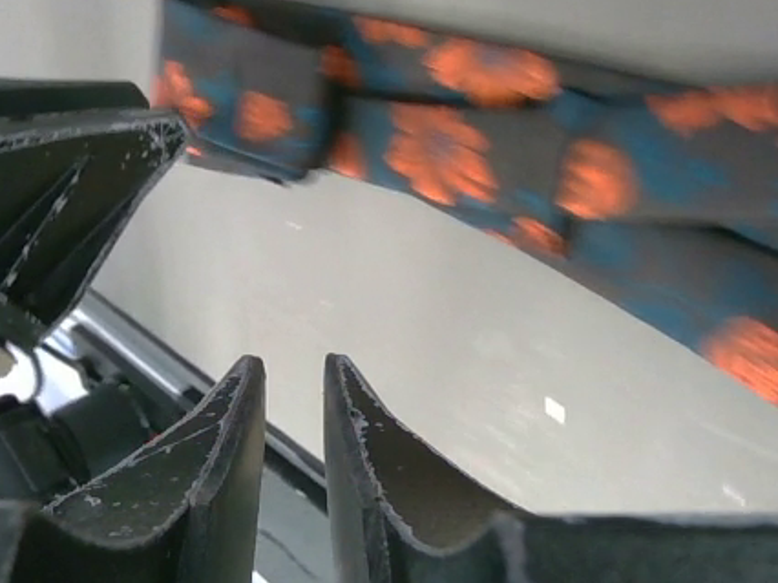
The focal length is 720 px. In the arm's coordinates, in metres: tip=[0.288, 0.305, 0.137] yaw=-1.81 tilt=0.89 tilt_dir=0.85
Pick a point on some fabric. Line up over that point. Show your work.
Fabric: pixel (725, 211)
Spot straight below the gripper: (553, 226)
Offset right in the picture ≈ 0.043 m
Offset up in the picture ≈ 0.019 m
Picture right, in the arm's axes = (cos(yaw), sin(yaw)) = (cos(-1.81), sin(-1.81)) = (-0.237, -0.972)
Picture up, in the arm's axes = (-sin(yaw), cos(yaw)) = (0.972, -0.237)
Move = offset right × picture right + offset up × picture up = 0.043 × (-0.237, -0.972) + 0.019 × (0.972, -0.237) = (0.008, -0.046) m
Goal = tip + move = (0.288, 0.305) + (0.008, -0.046) = (0.296, 0.259) m
Distance to move = √(0.008² + (-0.046)²) = 0.047 m
Lined up to begin with (within 0.02 m)? 0.047 ≥ 0.02, so no
